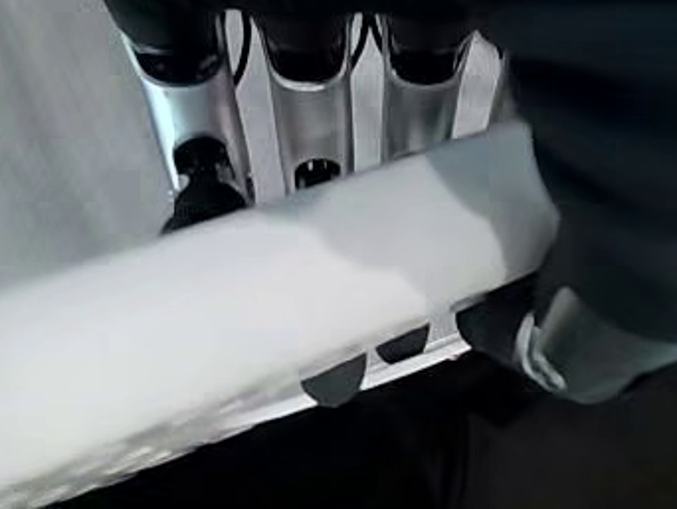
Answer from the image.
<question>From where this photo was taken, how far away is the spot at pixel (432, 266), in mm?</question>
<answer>83 millimeters</answer>
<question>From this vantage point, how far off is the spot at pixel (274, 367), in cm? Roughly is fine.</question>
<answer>8 centimeters</answer>
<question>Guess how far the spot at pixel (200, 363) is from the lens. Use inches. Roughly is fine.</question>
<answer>3 inches</answer>
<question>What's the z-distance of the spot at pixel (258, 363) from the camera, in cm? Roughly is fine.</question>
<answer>8 centimeters</answer>
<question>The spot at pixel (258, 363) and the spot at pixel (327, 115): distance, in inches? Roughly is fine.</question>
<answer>3 inches</answer>
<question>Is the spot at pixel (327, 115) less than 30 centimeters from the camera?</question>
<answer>Yes</answer>
